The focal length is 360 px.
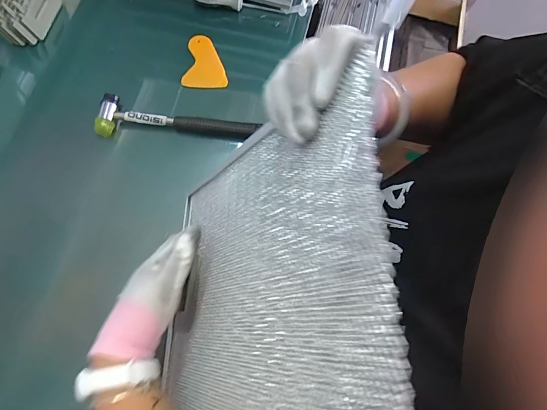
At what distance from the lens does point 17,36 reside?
554mm

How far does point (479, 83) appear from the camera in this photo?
1.121 ft

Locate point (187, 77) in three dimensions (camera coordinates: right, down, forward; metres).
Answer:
(-0.135, -0.201, 0.562)

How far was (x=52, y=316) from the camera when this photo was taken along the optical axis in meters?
0.907

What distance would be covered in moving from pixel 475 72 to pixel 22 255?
994mm

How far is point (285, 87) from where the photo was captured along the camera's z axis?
0.250 m

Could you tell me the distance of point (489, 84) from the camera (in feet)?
1.074

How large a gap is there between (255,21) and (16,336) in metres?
0.904

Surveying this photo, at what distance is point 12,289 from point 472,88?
1027 millimetres

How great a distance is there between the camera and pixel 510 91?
0.960 ft

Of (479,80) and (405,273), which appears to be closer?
(405,273)

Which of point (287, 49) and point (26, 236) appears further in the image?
point (26, 236)

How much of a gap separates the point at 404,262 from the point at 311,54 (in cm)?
17.9

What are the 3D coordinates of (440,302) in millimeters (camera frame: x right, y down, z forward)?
(125, 73, 268)

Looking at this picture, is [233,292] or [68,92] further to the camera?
[68,92]

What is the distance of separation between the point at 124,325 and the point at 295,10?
1.844 ft

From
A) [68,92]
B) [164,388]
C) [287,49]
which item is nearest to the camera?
[164,388]

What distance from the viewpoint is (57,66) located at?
76.2 centimetres

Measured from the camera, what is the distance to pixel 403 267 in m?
0.295

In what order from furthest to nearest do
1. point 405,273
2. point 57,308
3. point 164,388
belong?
point 57,308, point 164,388, point 405,273

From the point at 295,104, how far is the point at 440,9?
1150 mm

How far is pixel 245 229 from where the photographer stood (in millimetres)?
392

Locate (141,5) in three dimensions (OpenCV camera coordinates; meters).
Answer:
(-0.249, -0.377, 0.673)
